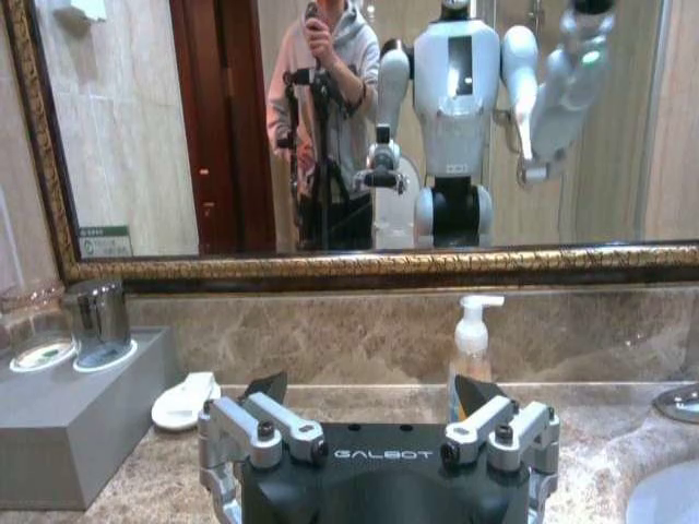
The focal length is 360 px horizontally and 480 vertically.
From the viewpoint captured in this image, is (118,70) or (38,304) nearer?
(38,304)

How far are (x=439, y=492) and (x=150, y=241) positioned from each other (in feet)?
2.54

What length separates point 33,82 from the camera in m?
0.41

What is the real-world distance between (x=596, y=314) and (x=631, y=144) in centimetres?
160.6

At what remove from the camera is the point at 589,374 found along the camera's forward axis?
1.389 feet

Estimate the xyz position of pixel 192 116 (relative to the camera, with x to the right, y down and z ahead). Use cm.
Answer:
(-59.5, -40.9, 128.8)

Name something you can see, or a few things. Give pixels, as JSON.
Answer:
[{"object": "mirror", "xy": [143, 141]}]

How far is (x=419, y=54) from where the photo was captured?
33.59 inches

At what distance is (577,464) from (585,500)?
36 millimetres

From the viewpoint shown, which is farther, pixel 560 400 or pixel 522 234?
pixel 522 234

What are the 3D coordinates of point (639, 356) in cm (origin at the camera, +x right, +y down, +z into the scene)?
(33.7, 8.2, 41.5)

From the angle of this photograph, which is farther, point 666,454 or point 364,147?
point 364,147

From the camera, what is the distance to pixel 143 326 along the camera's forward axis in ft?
1.48

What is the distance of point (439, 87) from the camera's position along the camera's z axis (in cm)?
83.9

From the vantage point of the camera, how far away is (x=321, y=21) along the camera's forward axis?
1.07 m

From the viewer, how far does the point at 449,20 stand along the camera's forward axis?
0.84m

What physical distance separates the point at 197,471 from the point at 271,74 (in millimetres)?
1226

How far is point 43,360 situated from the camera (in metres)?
0.41
